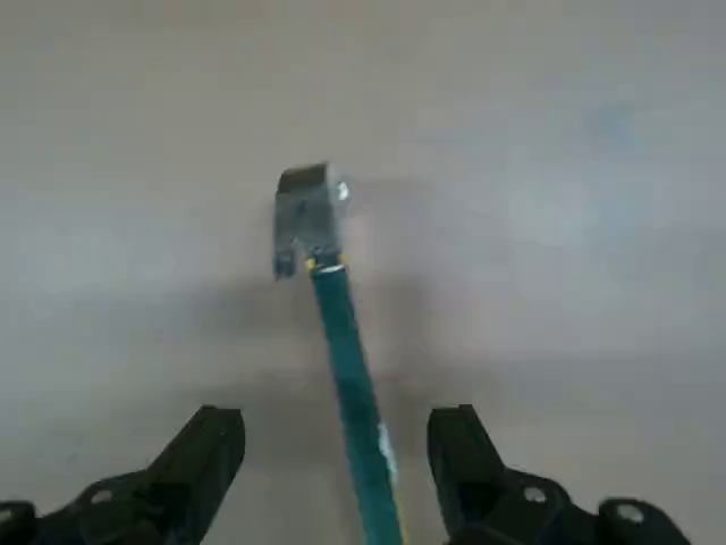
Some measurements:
The surface at (x=242, y=248) and the slim dark-green-handled hammer @ (x=342, y=342): which one is nearer to the camera? Tell me briefly.
Answer: The slim dark-green-handled hammer @ (x=342, y=342), it seems.
Guess how far the surface at (x=685, y=258) is from the lens. Tell me briefly.
Answer: Roughly 9.2 inches.
Depth estimate for the surface at (x=565, y=457), please. Answer in a sentence.
Answer: The depth is 9.5 inches.
camera to the surface at (x=635, y=486) distance pls
Tell me briefly.
Answer: 9.4 inches, roughly.
